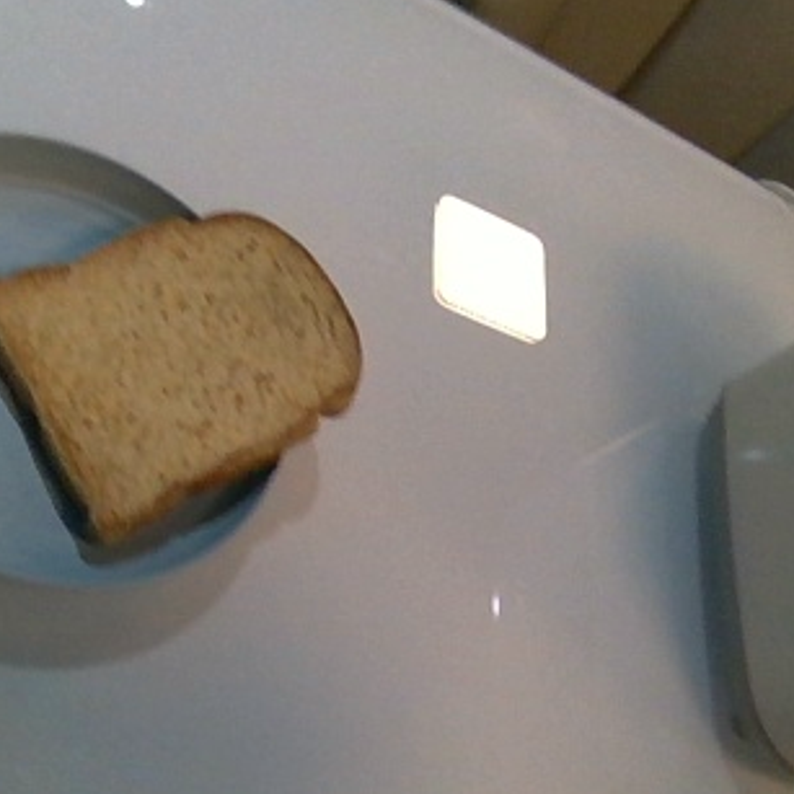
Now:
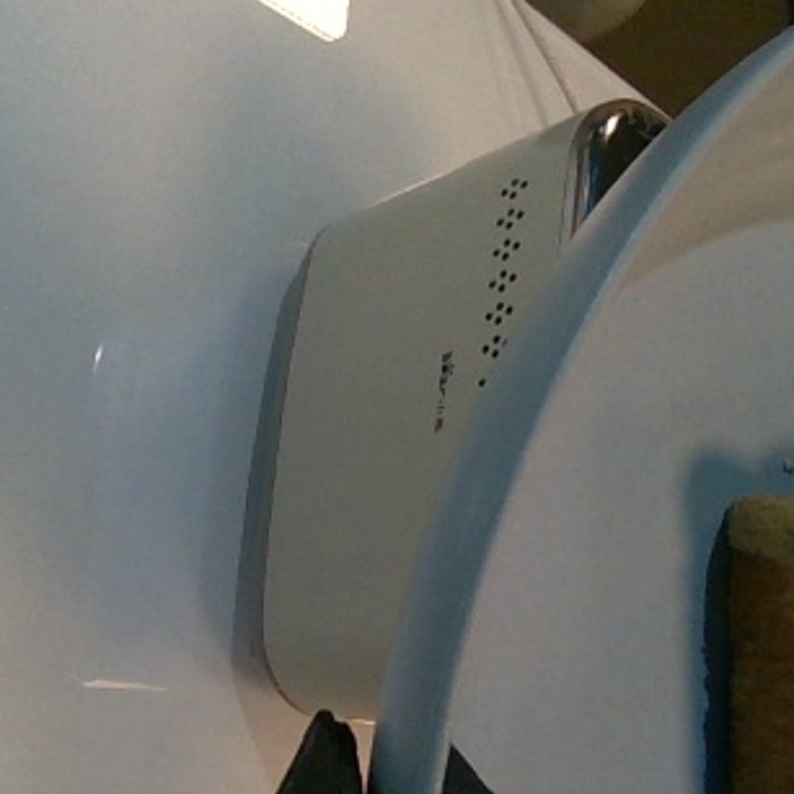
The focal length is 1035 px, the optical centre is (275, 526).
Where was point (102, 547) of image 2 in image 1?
[603, 623]
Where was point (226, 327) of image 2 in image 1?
[661, 458]
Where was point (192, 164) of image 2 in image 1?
[615, 339]
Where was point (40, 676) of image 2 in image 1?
[575, 724]
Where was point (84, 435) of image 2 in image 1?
[577, 535]
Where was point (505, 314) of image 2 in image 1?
out of view
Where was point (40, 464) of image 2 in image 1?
[550, 555]
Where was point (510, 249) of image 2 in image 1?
out of view
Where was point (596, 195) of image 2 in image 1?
out of view
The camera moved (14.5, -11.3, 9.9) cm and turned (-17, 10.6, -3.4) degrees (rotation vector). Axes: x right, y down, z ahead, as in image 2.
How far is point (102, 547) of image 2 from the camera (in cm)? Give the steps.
Match in image 1: (603, 623)
Lens distortion: small
Without the rotation = (603, 623) rotated by (17, -10.6, 3.4) degrees = (407, 328)
Disparity in x = 407 - 102 = 305 px
Pixels from centre = 407 - 275 = 132 px
Depth = (focal length · move right - pixels from centre · move ahead) / disparity = (1035 · 14.5 - 132 · 9.9) / 305 = (15007.5 - 1306.8) / 305 = 13700.7 / 305 = 44.9 cm
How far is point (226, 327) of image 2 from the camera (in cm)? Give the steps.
Match in image 1: (661, 458)
Lens distortion: small
Without the rotation = (661, 458) rotated by (17, -10.6, 3.4) degrees = (483, 164)
Disparity in x = 483 - 226 = 257 px
Pixels from centre = 483 - 275 = 208 px
Depth = (focal length · move right - pixels from centre · move ahead) / disparity = (1035 · 14.5 - 208 · 9.9) / 257 = (15007.5 - 2059.2) / 257 = 12948.3 / 257 = 50.4 cm
